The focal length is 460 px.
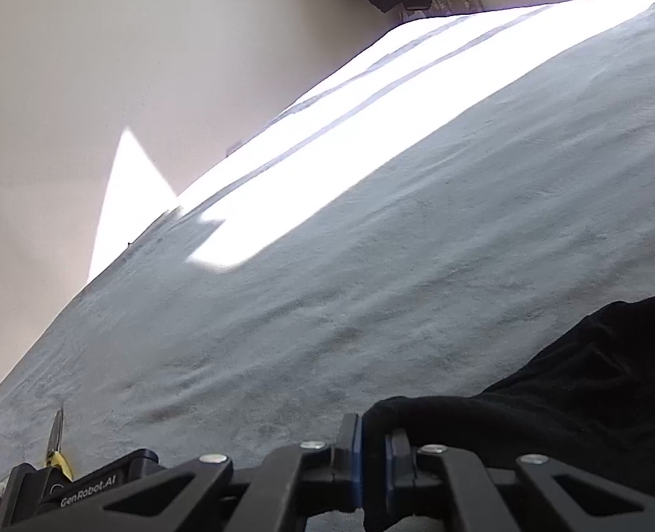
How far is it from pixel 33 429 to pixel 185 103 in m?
1.317

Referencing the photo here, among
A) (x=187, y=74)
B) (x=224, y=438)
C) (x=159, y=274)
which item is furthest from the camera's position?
(x=187, y=74)

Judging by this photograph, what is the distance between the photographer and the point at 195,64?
5.149ft

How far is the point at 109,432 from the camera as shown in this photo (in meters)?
0.423

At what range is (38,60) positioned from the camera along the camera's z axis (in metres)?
1.186

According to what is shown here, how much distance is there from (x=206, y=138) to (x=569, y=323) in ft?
5.204

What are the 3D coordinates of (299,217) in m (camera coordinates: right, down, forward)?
(-0.035, -0.061, 0.577)

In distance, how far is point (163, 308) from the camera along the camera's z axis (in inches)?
22.91

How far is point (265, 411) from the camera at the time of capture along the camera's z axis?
33.5 centimetres

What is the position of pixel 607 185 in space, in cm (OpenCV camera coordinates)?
(23.6, -7.5, 33.7)

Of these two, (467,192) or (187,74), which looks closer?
(467,192)

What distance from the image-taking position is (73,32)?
124.8 centimetres

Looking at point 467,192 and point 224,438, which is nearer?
point 224,438

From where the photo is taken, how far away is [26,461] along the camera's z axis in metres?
0.477

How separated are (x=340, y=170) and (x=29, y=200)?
1.143m

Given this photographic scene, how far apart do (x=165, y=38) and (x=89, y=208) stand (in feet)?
2.212

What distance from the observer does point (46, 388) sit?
2.004ft

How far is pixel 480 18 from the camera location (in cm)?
109.8

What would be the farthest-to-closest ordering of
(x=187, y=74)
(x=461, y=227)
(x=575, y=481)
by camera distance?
(x=187, y=74), (x=461, y=227), (x=575, y=481)

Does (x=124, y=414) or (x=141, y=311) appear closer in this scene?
(x=124, y=414)

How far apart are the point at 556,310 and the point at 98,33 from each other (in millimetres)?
1645

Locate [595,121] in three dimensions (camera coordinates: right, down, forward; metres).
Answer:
(0.287, -0.167, 0.426)

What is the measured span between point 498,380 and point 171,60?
165.3 centimetres
